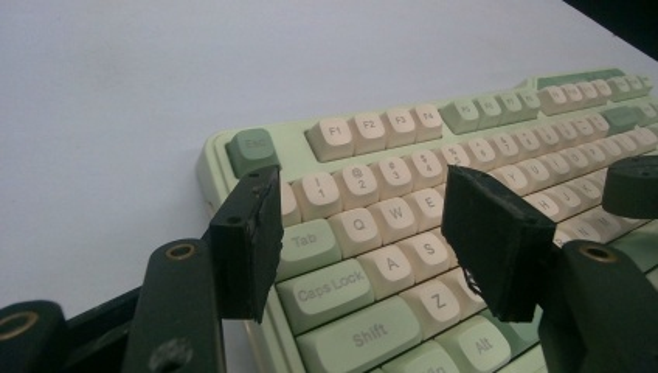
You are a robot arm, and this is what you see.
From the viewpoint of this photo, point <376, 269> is 12.4 cm away.
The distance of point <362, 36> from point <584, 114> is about 18.3 cm.
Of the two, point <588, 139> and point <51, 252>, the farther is point <588, 139>.
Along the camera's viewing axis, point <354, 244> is 12.9 cm out.
